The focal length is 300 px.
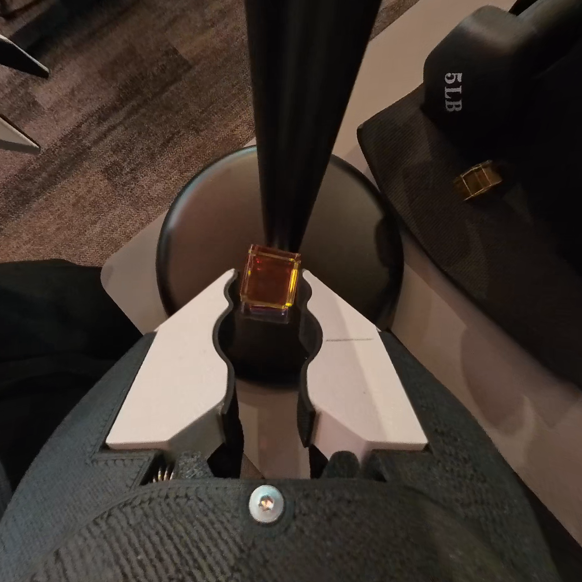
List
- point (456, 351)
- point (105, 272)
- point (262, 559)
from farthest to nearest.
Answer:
1. point (456, 351)
2. point (105, 272)
3. point (262, 559)

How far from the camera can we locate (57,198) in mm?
970

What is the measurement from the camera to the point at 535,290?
0.32m

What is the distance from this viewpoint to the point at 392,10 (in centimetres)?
118.2

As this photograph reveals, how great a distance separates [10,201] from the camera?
953 millimetres

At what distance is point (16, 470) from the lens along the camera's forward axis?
0.559 ft

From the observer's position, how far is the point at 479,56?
0.737 feet

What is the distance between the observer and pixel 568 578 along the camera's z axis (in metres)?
0.30

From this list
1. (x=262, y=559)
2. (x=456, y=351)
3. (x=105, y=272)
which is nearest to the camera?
(x=262, y=559)

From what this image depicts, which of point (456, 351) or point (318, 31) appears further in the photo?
point (456, 351)

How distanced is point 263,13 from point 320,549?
0.10m

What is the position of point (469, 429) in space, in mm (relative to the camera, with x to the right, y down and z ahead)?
(39, 31, 68)

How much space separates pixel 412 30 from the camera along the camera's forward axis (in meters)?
0.36

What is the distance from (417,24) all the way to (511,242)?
268mm

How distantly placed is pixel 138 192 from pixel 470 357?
3.521 ft

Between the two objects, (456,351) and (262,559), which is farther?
(456,351)

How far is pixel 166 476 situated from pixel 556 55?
351 mm

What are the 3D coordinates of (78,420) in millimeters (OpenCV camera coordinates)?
(-50, 30, 64)

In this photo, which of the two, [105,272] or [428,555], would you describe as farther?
[105,272]

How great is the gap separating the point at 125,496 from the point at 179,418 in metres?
0.02

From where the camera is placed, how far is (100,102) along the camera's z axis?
1027 millimetres

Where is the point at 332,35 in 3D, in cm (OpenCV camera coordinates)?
(0.8, -5.2, 6.3)

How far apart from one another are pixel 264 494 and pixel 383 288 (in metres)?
0.25
